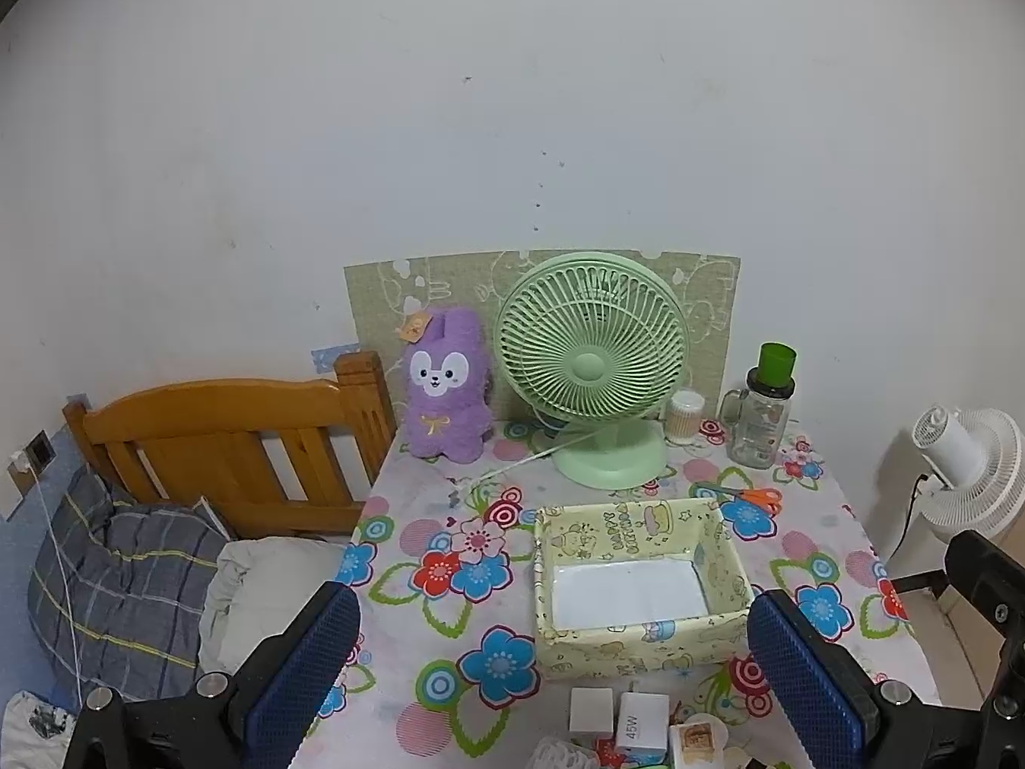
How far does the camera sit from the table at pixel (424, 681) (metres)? 0.423 metres
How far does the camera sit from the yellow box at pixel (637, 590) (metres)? 0.498 metres
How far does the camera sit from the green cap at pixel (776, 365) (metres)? 0.573 metres
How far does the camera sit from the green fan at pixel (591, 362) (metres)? 0.483 metres
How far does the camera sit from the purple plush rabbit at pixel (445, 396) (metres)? 0.648 metres
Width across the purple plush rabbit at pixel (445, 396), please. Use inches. 4.9 inches
